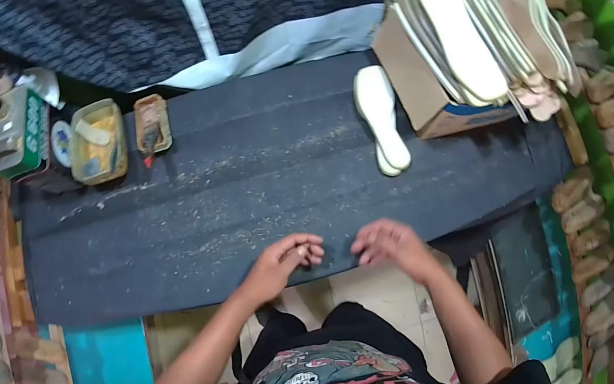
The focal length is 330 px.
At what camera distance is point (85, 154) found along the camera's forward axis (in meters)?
0.63

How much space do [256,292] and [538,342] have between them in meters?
1.04

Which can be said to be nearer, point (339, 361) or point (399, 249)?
point (339, 361)

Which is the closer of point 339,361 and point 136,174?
point 339,361

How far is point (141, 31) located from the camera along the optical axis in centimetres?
61.9

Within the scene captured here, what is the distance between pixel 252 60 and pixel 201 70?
152mm

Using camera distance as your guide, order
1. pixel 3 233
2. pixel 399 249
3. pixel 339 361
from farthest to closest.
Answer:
pixel 3 233
pixel 399 249
pixel 339 361

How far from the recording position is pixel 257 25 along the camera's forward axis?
2.400ft

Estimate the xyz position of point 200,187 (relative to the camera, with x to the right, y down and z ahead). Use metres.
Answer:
(-0.222, -0.008, 0.669)

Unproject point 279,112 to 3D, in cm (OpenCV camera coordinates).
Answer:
(-5.8, -17.1, 69.9)

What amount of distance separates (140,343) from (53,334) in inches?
11.41

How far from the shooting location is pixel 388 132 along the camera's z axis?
681 millimetres

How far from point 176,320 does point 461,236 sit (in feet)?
4.12

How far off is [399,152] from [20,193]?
0.95 metres

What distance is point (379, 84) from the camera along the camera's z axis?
70.1 centimetres

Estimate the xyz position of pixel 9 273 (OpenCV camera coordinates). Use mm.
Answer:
(-731, 215, 558)

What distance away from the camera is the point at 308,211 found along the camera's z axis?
0.65 meters

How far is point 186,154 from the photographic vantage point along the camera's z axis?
27.10 inches

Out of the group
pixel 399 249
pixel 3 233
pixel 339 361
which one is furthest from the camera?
pixel 3 233

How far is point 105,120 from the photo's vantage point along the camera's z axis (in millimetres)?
656

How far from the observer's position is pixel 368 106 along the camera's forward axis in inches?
27.28

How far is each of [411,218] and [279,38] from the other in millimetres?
580
